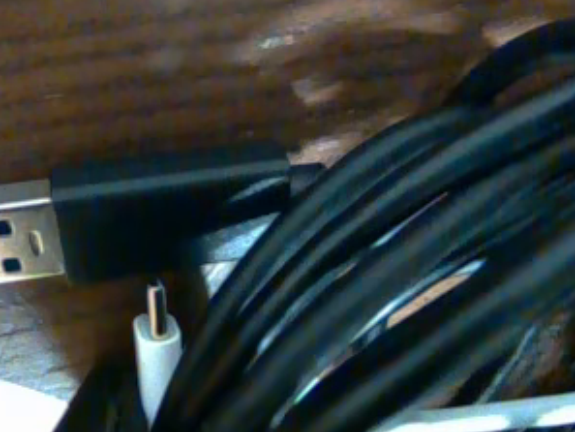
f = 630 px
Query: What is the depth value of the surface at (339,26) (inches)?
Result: 3.1
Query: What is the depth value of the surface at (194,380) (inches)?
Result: 2.9
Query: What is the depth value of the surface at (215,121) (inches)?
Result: 3.0
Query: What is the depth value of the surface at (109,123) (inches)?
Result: 2.8
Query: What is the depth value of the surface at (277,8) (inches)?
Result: 2.9
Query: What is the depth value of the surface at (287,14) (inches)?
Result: 2.9
